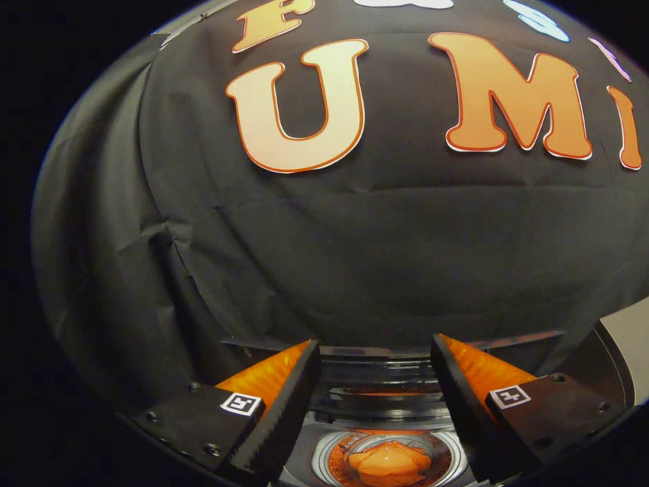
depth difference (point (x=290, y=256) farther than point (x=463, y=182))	22 cm
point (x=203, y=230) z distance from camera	60 cm
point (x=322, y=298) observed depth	63 cm
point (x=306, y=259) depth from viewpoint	58 cm
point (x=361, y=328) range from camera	64 cm
